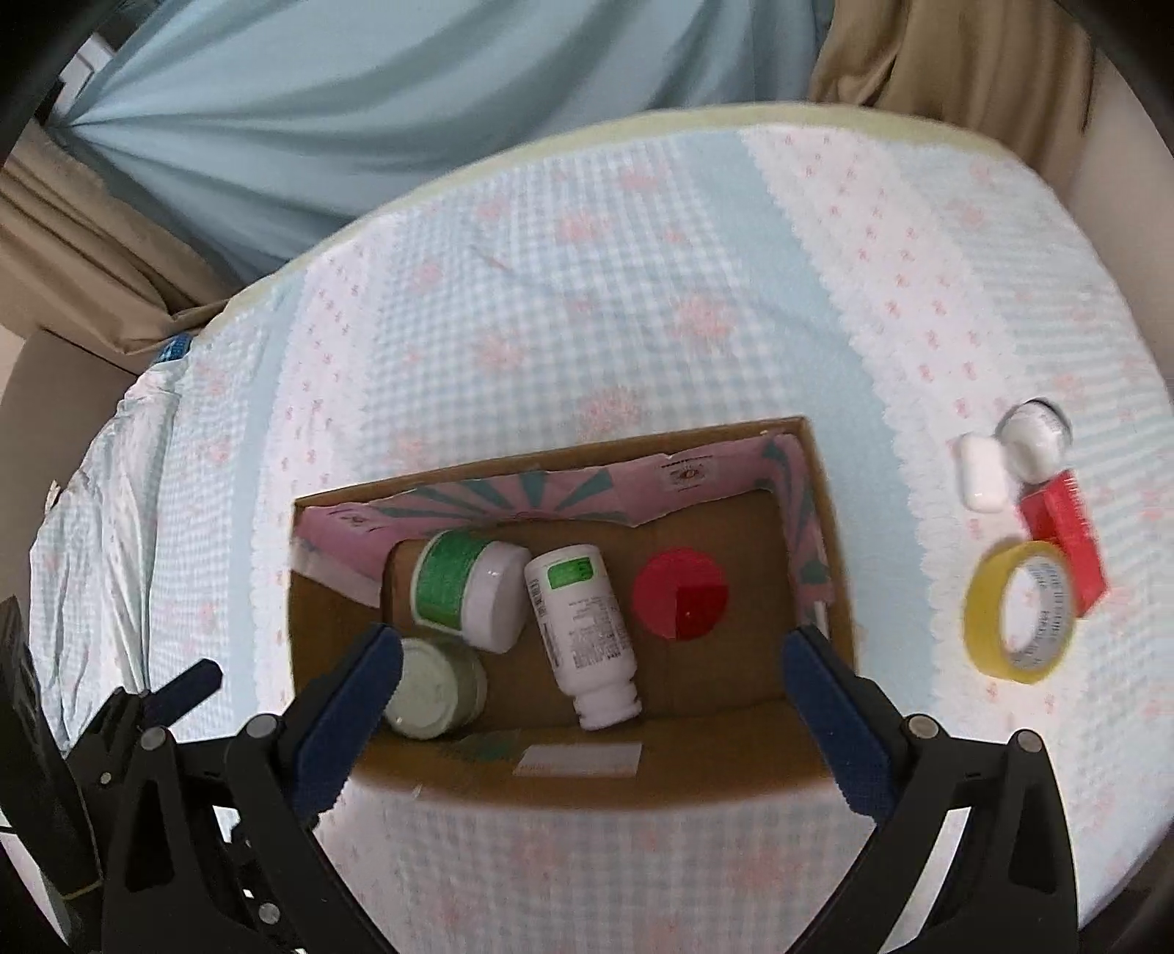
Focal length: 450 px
The small white jar at pixel (x=585, y=634) width? Report lengths in centimetres. Round it.
Answer:
5 cm
I want to know how far the bedspread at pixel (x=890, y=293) is from the camera. Report lengths in centimetres. Round it.
Answer:
28 cm
